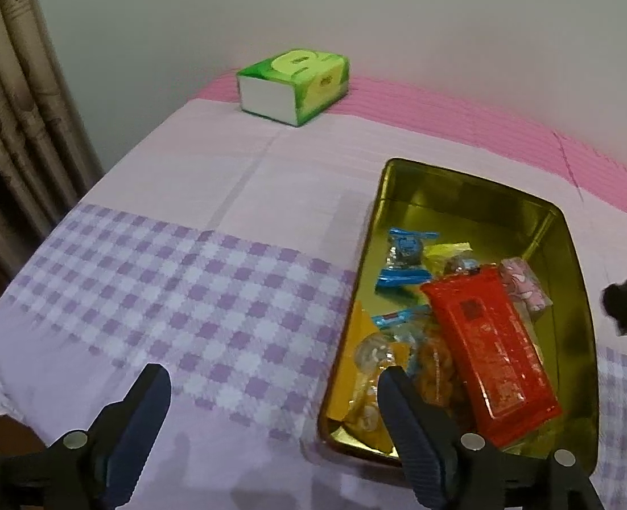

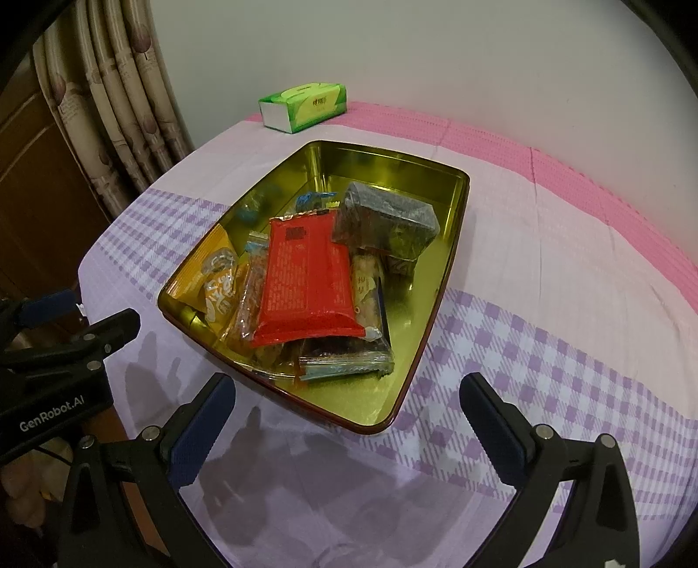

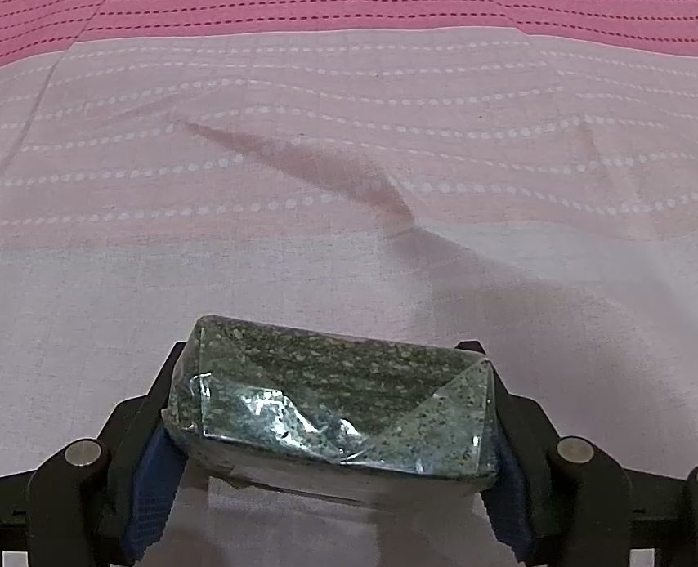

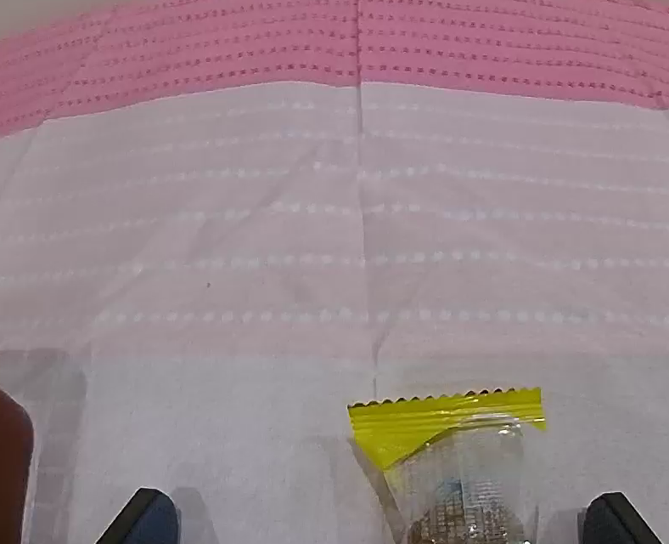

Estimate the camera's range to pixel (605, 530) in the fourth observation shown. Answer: About 3.3 inches from the camera.
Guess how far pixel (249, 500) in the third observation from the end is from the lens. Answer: Somewhere near 5.1 inches.
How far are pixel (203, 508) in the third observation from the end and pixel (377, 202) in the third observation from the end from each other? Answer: Somewhere around 9.3 inches.
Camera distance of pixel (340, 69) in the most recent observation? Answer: Close to 8.4 inches.
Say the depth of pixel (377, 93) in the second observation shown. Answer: About 16.7 inches from the camera.
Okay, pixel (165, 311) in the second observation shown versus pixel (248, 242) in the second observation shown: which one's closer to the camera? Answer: It looks like pixel (165, 311) in the second observation shown is nearer.
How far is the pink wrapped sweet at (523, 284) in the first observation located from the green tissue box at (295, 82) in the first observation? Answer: 12.3 inches
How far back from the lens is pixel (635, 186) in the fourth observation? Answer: Approximately 6.3 inches.
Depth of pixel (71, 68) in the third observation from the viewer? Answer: 7.7 inches.
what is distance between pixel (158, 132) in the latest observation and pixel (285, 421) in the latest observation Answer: Roughly 5.2 inches in a straight line.
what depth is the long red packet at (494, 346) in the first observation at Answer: 7.0 inches or so.
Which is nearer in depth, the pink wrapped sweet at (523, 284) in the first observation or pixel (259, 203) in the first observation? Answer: That's the pink wrapped sweet at (523, 284) in the first observation.
